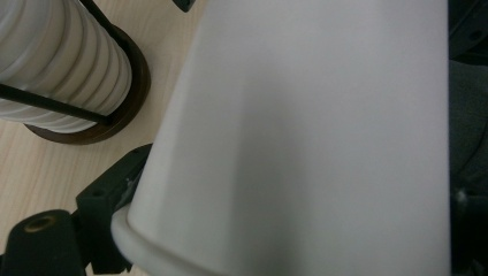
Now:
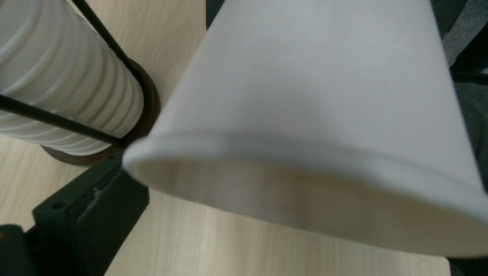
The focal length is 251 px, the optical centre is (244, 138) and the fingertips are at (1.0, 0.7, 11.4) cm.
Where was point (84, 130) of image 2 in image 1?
[64, 108]
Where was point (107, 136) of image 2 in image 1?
[91, 113]
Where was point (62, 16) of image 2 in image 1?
out of view
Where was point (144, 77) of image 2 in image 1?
[132, 48]
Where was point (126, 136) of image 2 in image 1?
[113, 113]
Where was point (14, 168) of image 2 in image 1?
out of view
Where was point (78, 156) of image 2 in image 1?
[61, 134]
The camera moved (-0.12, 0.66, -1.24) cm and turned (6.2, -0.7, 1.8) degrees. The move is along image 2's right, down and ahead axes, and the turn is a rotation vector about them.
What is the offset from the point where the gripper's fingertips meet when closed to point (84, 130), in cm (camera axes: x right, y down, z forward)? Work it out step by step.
In image 1: (64, 108)
Lens distortion: small
Without the rotation = (64, 108) rotated by (-6.2, 0.7, -1.8) degrees = (69, 141)
Parallax in x = 69 - 84 = -15 px
Pixels from centre = 69 - 244 = -175 px
Depth = (focal length × move right - pixels from centre × move ahead) / parallax = (251 × (-0.12) - (-175) × (-1.24)) / (-15) = (-30.12 - 217) / (-15) = -247.12 / (-15) = 16.5 cm
Right of the camera = (x - centre x) × depth / focal length = (84 - 244) × 16.5 / 251 = -10.5 cm
Down from the camera = (y - centre y) × depth / focal length = (130 - 138) × 16.5 / 251 = -0.5 cm
Offset = (right, down, depth) - fingertips = (-10.5, -0.5, 16.5) - (1.0, 0.7, 11.4) = (-11.5, -1.2, 5.1) cm
Would the fingertips close on that exact spot? no
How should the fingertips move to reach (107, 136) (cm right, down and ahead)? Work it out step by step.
In image 1: (91, 113)
Lens distortion: small
Without the rotation = (91, 113) rotated by (-6.2, 0.7, -1.8) degrees = (95, 145)
Parallax in x = 95 - 107 = -12 px
Pixels from centre = 95 - 244 = -149 px
Depth = (focal length × move right - pixels from centre × move ahead) / parallax = (251 × (-0.12) - (-149) × (-1.24)) / (-12) = (-30.12 - 184.76) / (-12) = -214.88 / (-12) = 17.9 cm
Right of the camera = (x - centre x) × depth / focal length = (107 - 244) × 17.9 / 251 = -9.8 cm
Down from the camera = (y - centre y) × depth / focal length = (136 - 138) × 17.9 / 251 = -0.1 cm
Offset = (right, down, depth) - fingertips = (-9.8, -0.1, 17.9) - (1.0, 0.7, 11.4) = (-10.8, -0.8, 6.5) cm
Would the fingertips close on that exact spot? no
